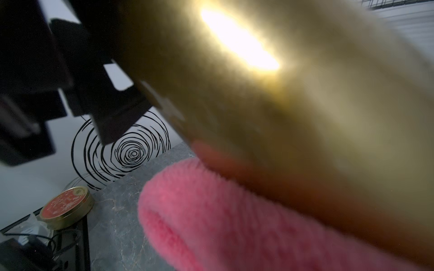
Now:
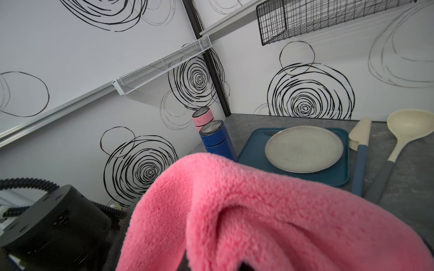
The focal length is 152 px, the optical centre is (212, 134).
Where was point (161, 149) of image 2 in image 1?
[153, 129]
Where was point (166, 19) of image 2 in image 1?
out of view
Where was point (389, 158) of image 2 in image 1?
out of view
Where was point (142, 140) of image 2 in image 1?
hidden
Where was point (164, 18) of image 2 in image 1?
out of view
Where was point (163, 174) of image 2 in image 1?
moved
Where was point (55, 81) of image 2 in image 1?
out of view
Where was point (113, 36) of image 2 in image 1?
out of view
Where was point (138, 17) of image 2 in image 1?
out of view
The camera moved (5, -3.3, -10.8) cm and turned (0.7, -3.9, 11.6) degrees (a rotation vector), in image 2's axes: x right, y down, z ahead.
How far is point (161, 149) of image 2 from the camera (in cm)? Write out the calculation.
Same point in image 1: (153, 129)
Lens distortion: small
Without the rotation = (153, 129) rotated by (-0.7, 3.9, -11.6) degrees = (165, 142)
Disparity in y = 142 − 149 = -7 px, too small to triangulate
Depth by eye ≈ 72.9 cm
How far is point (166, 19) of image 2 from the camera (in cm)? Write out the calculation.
Same point in image 1: out of view, so can't triangulate
Depth by eye ≈ 66.9 cm
